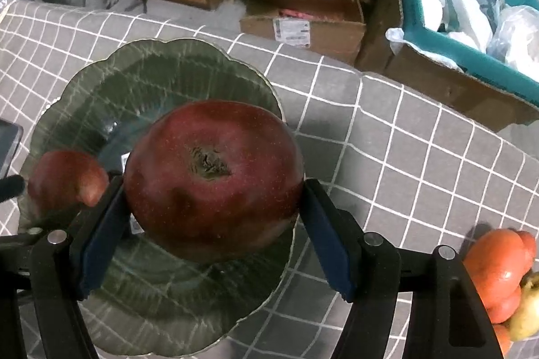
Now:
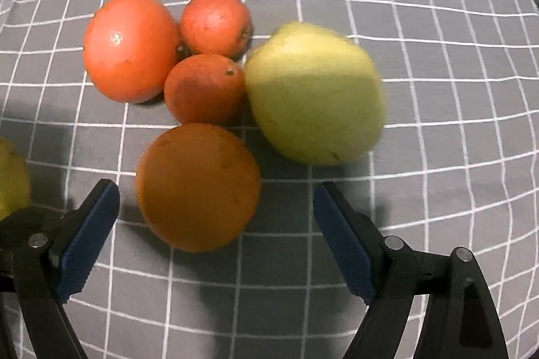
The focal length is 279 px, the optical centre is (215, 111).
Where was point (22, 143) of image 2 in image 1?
hidden
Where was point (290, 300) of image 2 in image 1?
out of view
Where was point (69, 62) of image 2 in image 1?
[423, 241]
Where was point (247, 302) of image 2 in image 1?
out of view
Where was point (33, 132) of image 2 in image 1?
hidden
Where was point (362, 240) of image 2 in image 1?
on the gripper
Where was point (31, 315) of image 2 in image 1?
on the gripper
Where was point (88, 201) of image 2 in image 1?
on the gripper
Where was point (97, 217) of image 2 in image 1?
on the gripper
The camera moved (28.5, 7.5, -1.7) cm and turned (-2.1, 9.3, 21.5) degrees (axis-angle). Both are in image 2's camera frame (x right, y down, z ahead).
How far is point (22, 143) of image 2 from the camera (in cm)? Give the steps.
Match in image 1: hidden, so can't triangulate
Depth by eye ≈ 18.4 cm
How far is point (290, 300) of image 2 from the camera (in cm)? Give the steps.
Match in image 1: out of view, so can't triangulate
Depth by eye ≈ 12.9 cm
